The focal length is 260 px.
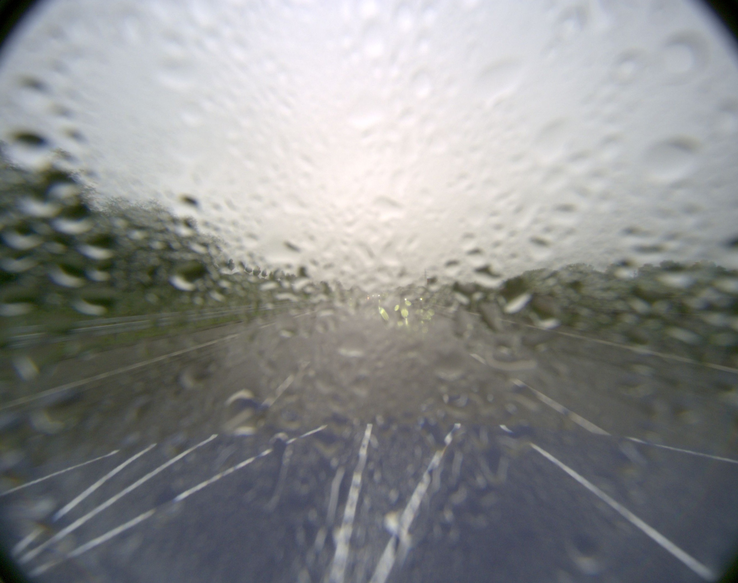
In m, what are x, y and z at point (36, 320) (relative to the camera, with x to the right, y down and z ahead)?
(-15.17, 1.21, 11.76)

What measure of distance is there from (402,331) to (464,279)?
73.6 m

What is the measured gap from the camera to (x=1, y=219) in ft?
44.9

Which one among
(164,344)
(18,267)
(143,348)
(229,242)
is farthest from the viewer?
(229,242)

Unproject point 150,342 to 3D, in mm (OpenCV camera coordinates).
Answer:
(-8119, 1782, 9548)

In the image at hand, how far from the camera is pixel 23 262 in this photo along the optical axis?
614 inches

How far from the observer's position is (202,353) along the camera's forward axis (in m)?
7.69

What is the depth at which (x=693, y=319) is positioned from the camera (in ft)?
20.9

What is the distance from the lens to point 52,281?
1999 centimetres

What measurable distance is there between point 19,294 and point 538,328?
3416cm

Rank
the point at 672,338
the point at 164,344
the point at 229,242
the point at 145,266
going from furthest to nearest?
the point at 229,242 > the point at 145,266 > the point at 164,344 > the point at 672,338

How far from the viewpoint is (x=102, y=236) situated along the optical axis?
20.3 metres

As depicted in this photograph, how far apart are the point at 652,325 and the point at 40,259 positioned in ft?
96.4

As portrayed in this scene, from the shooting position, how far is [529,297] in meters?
12.8

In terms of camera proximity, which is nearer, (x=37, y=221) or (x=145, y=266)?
(x=37, y=221)

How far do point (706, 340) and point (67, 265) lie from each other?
28.9 metres

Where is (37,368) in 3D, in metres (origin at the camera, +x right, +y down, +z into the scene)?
(-8.18, 1.82, 6.37)

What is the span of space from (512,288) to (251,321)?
51.8ft

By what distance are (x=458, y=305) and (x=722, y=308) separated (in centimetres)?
1651

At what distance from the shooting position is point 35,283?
18.8m

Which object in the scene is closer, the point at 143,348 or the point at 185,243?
the point at 143,348

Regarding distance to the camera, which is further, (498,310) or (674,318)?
(498,310)

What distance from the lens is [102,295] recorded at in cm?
2219
